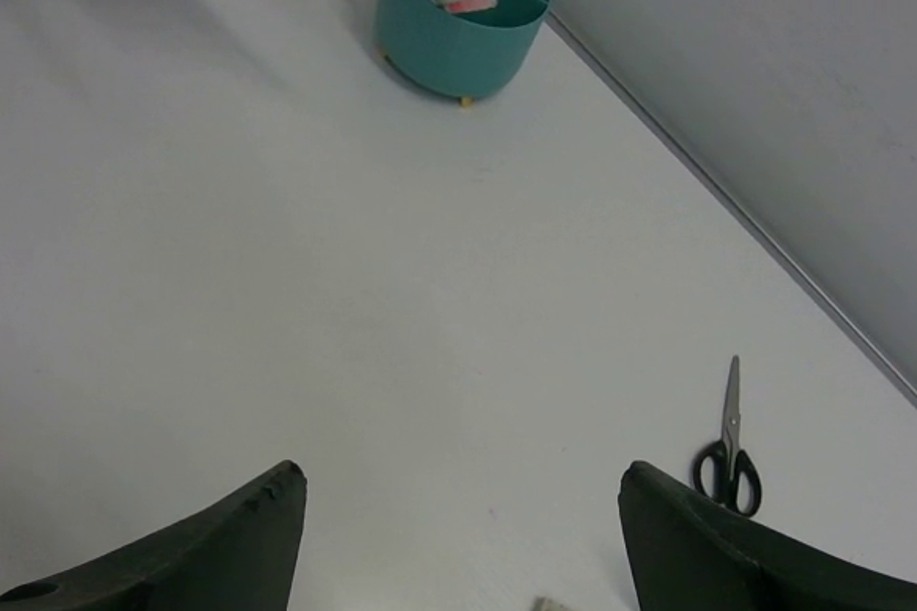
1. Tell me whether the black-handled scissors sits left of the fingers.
no
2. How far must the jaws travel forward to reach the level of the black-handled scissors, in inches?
Estimated 8.2 in.
